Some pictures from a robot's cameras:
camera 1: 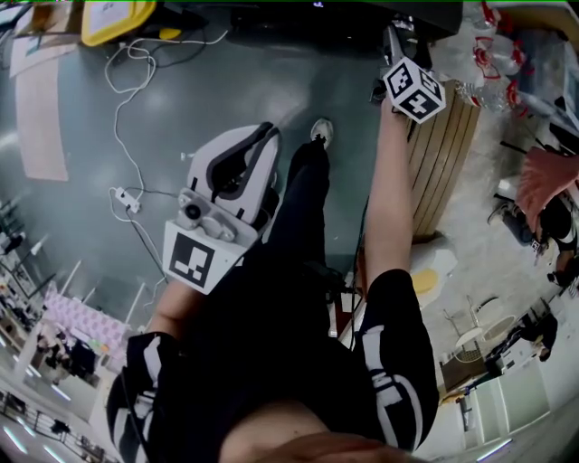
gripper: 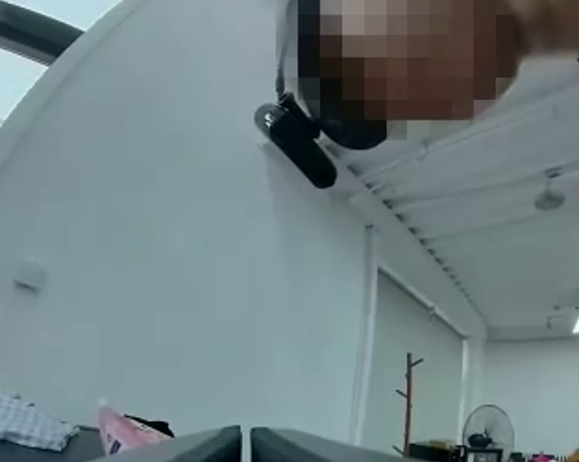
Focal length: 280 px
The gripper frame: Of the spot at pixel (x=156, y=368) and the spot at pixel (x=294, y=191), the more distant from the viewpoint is the spot at pixel (x=294, y=191).
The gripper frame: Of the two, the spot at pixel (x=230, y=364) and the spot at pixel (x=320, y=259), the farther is the spot at pixel (x=320, y=259).
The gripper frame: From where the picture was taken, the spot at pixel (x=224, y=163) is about 148 cm away.
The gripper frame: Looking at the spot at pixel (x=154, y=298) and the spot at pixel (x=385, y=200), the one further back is the spot at pixel (x=385, y=200).
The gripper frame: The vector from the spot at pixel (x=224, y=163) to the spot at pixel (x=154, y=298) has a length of 81 cm.
